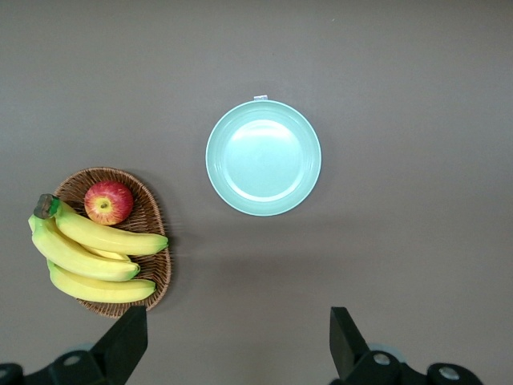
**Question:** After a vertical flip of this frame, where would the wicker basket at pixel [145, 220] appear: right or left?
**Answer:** left

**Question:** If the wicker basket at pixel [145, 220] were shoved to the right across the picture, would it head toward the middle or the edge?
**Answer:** the middle

